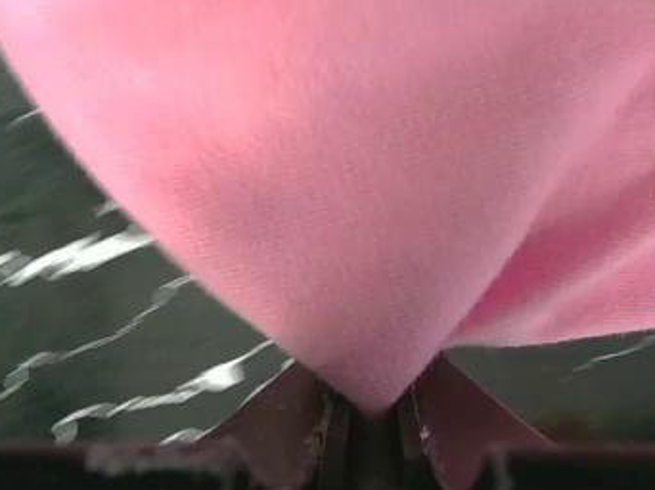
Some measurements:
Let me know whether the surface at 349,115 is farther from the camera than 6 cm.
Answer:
Yes.
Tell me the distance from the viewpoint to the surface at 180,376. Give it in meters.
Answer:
Approx. 0.156 m.
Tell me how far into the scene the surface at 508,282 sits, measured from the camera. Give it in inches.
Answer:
Approx. 4.6 in.
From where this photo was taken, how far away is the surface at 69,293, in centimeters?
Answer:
Approx. 13.9 cm.
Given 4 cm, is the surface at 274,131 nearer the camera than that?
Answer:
No.
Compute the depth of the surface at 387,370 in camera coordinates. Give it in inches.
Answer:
Approx. 4.0 in.
